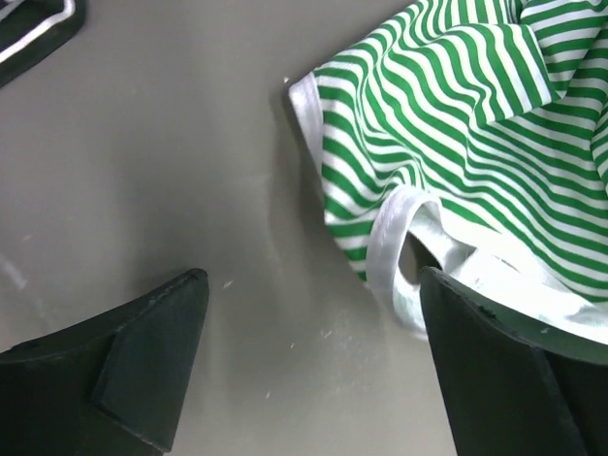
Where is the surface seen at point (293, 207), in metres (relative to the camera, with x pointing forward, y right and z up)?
(0.168, -0.005, 0.009)

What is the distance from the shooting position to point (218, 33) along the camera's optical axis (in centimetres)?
15.7

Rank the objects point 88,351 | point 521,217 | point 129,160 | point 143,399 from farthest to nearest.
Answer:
point 521,217 → point 129,160 → point 143,399 → point 88,351

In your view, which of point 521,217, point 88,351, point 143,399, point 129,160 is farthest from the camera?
point 521,217

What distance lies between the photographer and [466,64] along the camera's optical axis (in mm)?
173

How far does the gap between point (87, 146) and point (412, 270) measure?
150mm

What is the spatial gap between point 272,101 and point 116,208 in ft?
0.254

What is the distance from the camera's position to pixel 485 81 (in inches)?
6.82

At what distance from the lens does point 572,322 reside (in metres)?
0.160

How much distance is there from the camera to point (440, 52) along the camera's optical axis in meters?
0.172

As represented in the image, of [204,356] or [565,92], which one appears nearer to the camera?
[204,356]

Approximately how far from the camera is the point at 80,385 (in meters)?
0.071

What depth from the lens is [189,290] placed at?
0.425ft

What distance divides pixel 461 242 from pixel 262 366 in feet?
0.326

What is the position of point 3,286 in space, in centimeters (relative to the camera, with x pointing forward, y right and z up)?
(13.0, -10.3, -2.0)

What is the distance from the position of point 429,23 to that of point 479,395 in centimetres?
16.6

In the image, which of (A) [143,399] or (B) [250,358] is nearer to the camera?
(A) [143,399]

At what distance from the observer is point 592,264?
17.3 centimetres

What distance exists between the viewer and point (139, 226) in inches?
5.74

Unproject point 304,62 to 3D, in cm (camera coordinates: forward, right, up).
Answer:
(17.1, 0.0, 7.5)

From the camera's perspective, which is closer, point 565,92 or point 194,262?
point 194,262

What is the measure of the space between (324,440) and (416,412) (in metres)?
0.051

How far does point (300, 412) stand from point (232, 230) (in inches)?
3.41
